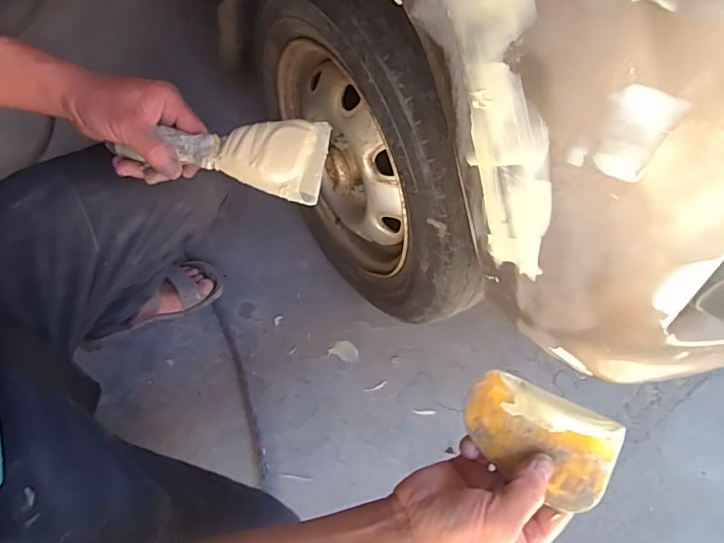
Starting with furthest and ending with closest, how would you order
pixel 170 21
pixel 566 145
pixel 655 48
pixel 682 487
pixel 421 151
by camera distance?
pixel 170 21 > pixel 682 487 > pixel 421 151 > pixel 566 145 > pixel 655 48

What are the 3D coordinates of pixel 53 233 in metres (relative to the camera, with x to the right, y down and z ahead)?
(-0.308, -0.038, 0.492)

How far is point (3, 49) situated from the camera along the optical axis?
0.387 meters

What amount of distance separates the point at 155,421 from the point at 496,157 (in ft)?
2.115

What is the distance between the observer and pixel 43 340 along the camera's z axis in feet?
1.563

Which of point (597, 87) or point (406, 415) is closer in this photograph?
point (597, 87)

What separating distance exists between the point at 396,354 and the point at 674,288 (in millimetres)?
526

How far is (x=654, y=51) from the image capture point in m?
0.265

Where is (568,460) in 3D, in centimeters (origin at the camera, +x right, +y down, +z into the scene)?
(13.9, 12.7, 33.1)

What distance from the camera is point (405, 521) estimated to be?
1.057 feet

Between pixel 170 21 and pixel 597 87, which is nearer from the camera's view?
pixel 597 87

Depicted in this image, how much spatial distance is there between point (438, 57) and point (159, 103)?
0.241 metres

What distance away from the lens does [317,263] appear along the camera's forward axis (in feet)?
3.013

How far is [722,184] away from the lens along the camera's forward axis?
28.7 centimetres

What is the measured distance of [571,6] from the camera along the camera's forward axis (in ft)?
0.917

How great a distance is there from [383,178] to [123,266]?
0.324 meters

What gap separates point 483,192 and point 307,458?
51.6 cm

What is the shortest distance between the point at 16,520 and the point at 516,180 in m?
0.494

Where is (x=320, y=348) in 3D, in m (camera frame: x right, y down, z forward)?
(-0.071, 0.132, 0.845)

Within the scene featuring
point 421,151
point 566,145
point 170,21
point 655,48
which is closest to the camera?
point 655,48

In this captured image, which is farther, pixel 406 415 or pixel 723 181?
pixel 406 415

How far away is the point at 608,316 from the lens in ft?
1.381

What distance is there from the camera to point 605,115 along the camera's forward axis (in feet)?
0.984
